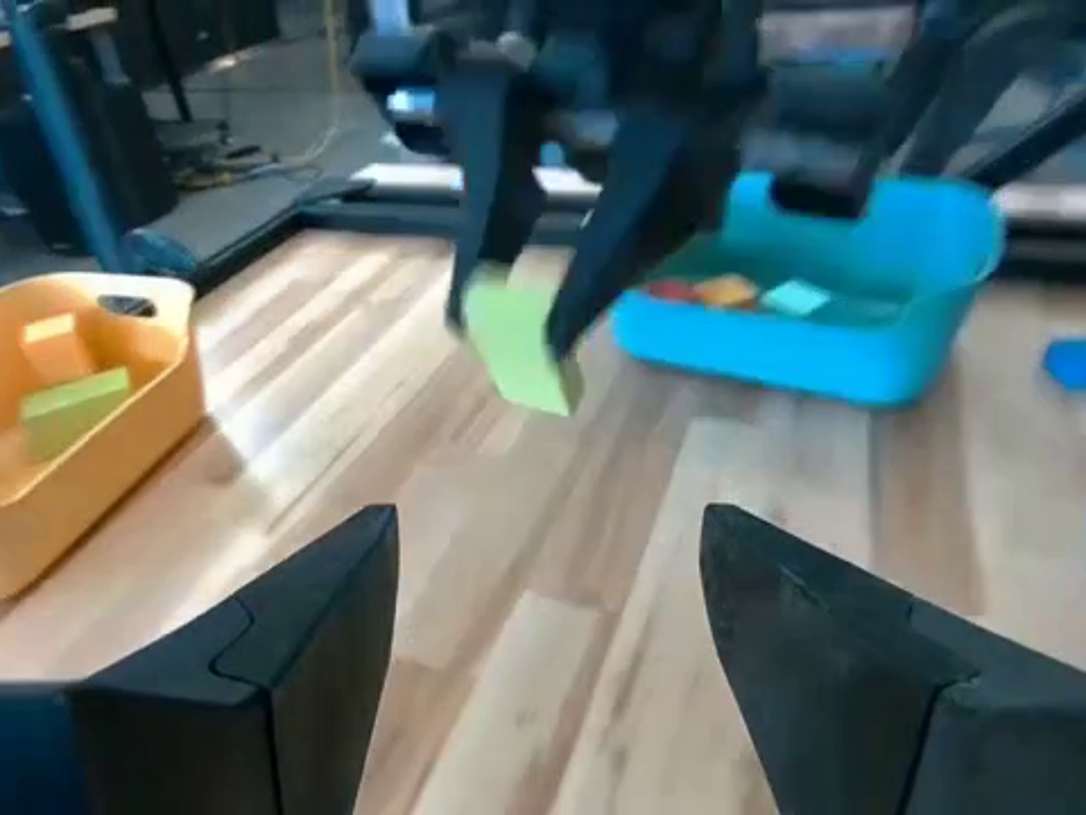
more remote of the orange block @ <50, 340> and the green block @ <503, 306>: the orange block
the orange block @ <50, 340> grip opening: 1.3 in
